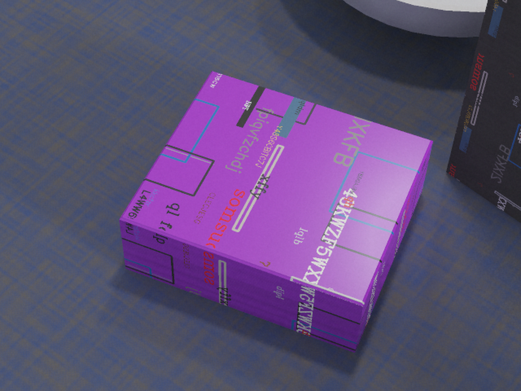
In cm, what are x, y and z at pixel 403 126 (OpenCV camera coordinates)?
(5.6, -2.7, 42.6)

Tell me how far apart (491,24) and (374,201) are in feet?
0.22

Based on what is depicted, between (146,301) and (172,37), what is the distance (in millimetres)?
130

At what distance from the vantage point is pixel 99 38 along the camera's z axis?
1.486ft

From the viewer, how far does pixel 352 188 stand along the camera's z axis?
36.8 centimetres

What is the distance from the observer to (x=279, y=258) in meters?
0.35

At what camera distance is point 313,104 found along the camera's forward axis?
0.39 meters

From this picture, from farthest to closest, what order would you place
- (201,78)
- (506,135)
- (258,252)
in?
(201,78) → (506,135) → (258,252)

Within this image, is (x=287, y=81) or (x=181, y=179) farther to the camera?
(x=287, y=81)

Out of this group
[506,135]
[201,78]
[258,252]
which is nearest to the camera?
[258,252]

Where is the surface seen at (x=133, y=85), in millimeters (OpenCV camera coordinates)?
(-50, -44, 437)

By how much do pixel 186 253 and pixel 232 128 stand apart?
52 mm

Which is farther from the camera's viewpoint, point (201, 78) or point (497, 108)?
point (201, 78)

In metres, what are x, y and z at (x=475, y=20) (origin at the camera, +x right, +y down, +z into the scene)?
(0.081, -0.066, 0.413)

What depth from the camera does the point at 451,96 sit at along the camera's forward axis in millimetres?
437

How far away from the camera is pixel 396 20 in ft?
1.39

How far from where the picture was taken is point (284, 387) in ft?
1.17

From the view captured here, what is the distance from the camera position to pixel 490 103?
0.37 metres

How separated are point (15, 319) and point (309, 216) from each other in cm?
10.5

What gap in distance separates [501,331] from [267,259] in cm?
8.5

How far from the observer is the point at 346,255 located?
1.153ft

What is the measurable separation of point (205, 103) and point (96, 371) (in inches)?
4.00
